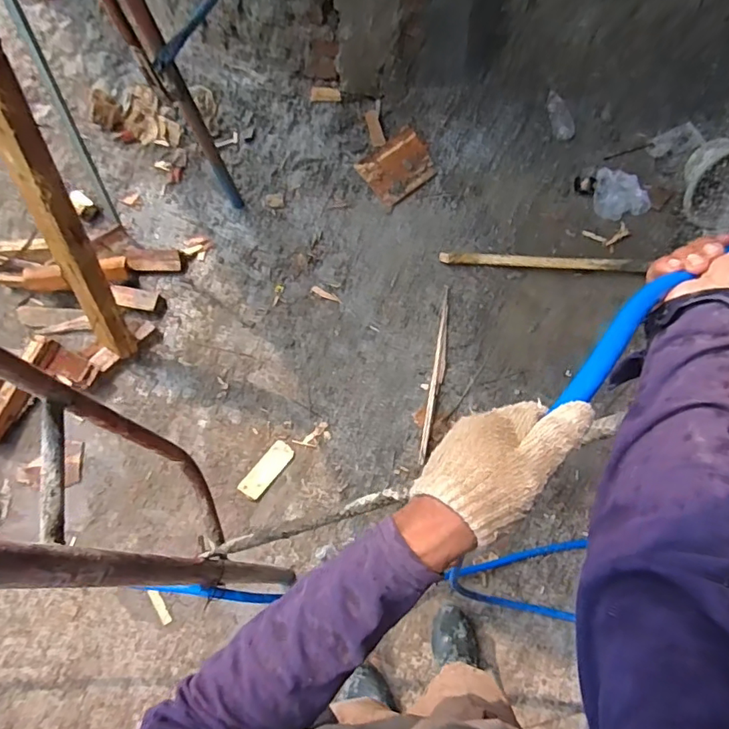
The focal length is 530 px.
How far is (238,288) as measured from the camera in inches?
69.64

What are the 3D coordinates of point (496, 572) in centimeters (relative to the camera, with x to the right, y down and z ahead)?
(35.0, 55.2, 130.9)

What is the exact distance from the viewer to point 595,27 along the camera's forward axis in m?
1.828

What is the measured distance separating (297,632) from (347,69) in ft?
6.316

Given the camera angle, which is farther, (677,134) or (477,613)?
(677,134)

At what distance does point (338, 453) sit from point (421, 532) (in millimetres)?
1199

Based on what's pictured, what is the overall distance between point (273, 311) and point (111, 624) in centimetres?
99.9

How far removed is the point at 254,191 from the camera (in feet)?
6.260

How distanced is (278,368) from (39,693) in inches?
41.74

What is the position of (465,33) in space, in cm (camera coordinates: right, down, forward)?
(33.3, -104.5, 178.8)

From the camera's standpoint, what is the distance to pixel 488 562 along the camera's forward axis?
131.4 centimetres

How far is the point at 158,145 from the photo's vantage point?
2.060 meters

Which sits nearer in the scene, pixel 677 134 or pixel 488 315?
pixel 488 315

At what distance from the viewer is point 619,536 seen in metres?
0.331

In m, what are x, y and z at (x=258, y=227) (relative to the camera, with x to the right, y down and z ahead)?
(-0.345, -0.447, 1.858)

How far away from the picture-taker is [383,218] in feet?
5.996

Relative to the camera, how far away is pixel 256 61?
6.425ft

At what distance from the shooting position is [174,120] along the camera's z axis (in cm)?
206.1

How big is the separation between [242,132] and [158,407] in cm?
103.7

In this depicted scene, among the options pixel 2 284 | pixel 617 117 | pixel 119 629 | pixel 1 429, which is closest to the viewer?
pixel 119 629

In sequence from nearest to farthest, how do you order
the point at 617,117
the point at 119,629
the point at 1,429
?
the point at 119,629 < the point at 1,429 < the point at 617,117

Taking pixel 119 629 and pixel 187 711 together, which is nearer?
pixel 187 711

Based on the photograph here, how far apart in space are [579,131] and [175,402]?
162.9cm
